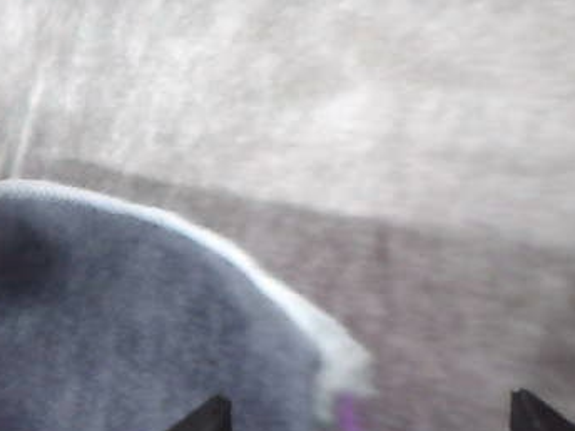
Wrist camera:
- camera-to-cloth at (x=102, y=391) distance: 0.218 m
- pixel (x=503, y=102) z distance from camera: 0.142 m
- lens-to-pixel (x=12, y=365) distance: 0.253 m
- pixel (x=198, y=196) distance to camera: 0.206 m
- nearer of pixel (x=32, y=381) and pixel (x=540, y=234): Pixel (x=540, y=234)
